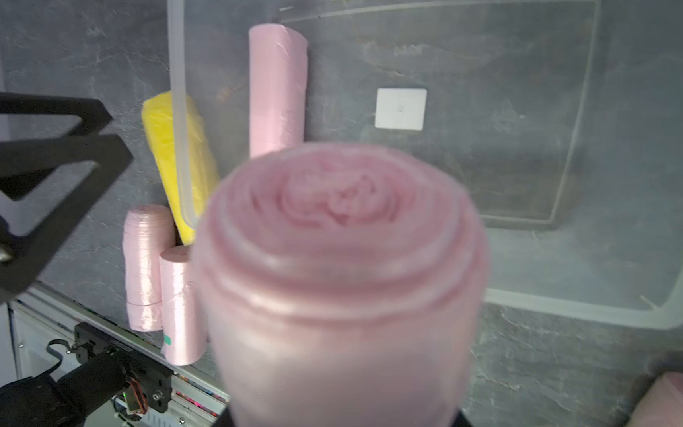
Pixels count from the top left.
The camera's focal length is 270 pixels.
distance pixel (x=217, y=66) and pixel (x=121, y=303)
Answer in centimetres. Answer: approximately 35.0 centimetres
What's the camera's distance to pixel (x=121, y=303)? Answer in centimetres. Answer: approximately 39.2 centimetres
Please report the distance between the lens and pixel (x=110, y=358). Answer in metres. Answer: approximately 0.395 metres
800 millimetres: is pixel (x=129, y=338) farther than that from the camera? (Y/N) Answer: N
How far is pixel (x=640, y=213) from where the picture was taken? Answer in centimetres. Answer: approximately 19.1 centimetres
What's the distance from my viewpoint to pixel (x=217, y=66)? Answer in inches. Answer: approximately 10.6 inches
